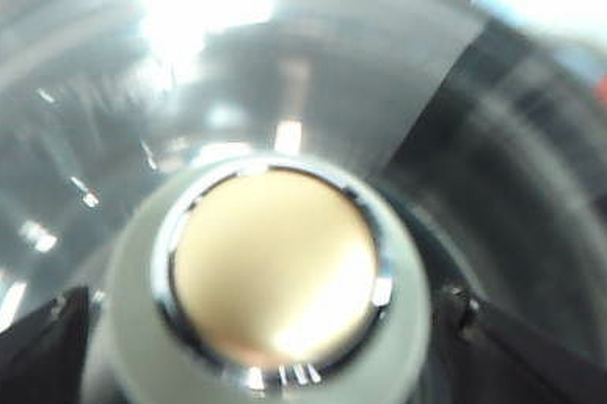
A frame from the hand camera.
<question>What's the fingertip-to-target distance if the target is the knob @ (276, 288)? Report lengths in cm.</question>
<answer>It's 0.4cm.</answer>
